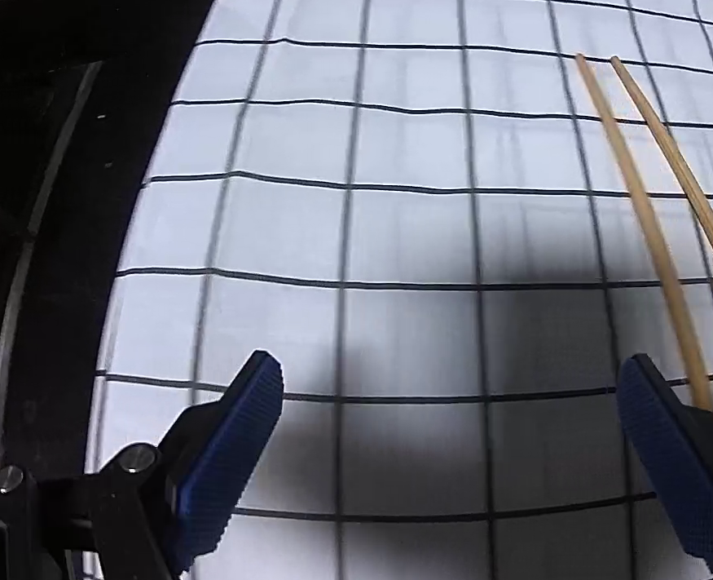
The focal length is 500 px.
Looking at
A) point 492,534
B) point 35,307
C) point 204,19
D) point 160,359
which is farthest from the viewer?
point 204,19

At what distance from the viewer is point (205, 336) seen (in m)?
0.164

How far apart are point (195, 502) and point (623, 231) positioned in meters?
0.169

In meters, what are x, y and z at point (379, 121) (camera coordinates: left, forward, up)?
(-0.008, 0.195, 0.068)

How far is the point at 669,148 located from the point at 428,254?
0.387 feet

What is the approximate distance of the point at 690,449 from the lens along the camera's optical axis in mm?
70

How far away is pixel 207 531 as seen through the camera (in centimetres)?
7.8

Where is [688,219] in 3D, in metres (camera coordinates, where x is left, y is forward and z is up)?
(-0.133, 0.168, 0.026)

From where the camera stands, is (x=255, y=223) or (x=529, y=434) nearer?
(x=529, y=434)

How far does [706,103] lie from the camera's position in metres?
0.185

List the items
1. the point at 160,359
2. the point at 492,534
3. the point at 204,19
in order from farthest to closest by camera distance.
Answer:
the point at 204,19 → the point at 160,359 → the point at 492,534

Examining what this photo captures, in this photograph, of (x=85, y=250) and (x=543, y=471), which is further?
(x=85, y=250)

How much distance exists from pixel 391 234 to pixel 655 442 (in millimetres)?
117

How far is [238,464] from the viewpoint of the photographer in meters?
0.095

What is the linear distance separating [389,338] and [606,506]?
0.092 m

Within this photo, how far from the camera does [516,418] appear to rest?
0.152 meters

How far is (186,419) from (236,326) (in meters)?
0.075

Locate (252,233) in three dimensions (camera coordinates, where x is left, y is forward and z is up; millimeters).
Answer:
(38, 178, 19)

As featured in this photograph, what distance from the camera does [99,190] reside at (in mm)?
207

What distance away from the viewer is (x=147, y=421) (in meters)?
0.154

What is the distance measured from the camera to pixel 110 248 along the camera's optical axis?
0.641 ft

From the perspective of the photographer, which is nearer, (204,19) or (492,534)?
(492,534)

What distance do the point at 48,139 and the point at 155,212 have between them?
10.6 cm
